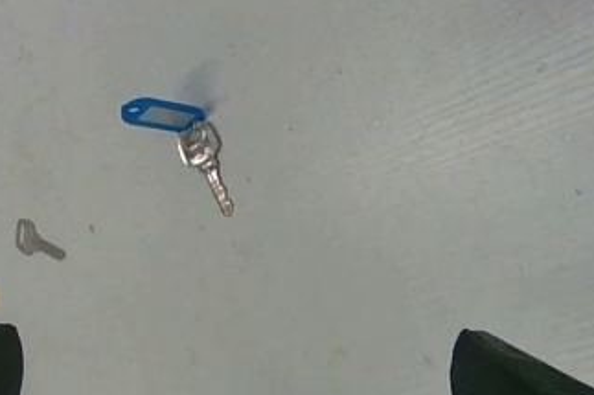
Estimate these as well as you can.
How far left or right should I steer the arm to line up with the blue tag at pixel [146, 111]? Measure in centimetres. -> It comes to 5.0 centimetres left.
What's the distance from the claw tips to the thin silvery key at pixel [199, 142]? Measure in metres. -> About 0.260 metres from the thin silvery key at pixel [199, 142].
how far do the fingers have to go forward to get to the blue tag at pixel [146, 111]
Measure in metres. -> 0.211 metres in the pointing direction.
